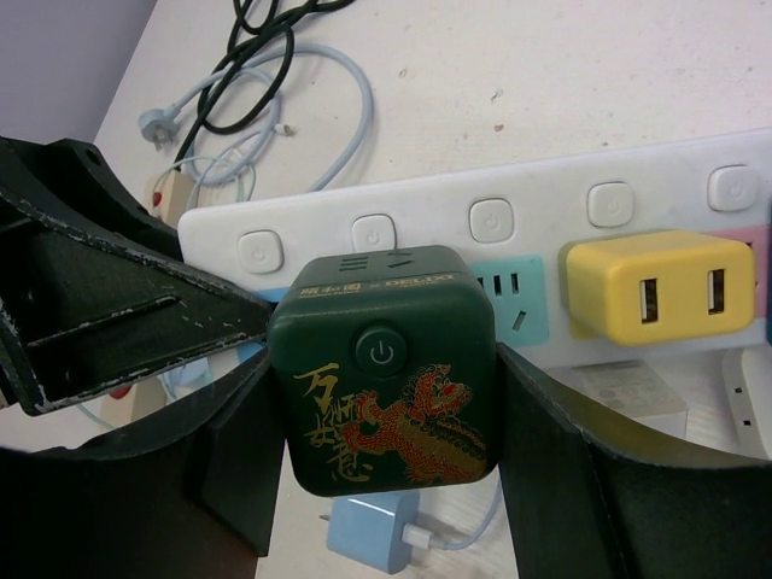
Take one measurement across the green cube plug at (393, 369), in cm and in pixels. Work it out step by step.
True size ≈ 5.3 cm
Edges: (280, 381), (495, 359)
Size in pixels = √((495 − 280)² + (381 − 359)²) = 216 px
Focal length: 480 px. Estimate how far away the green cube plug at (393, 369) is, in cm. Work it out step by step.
Distance from the camera = focal length × true size / size in pixels = 480 × 5.3 / 216 = 11.8 cm
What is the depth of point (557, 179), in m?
0.159
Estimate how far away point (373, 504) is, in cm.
25.9
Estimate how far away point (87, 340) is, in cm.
16.3
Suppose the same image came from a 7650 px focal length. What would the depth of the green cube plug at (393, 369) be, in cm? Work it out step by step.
Distance from the camera = focal length × true size / size in pixels = 7650 × 5.3 / 216 = 187.7 cm
